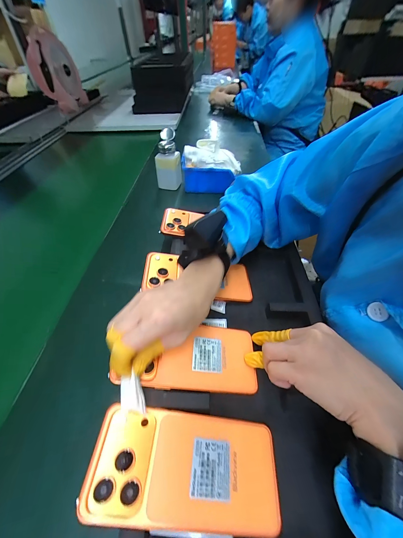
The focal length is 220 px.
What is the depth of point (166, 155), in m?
0.518
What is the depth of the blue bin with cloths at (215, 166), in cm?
55.5
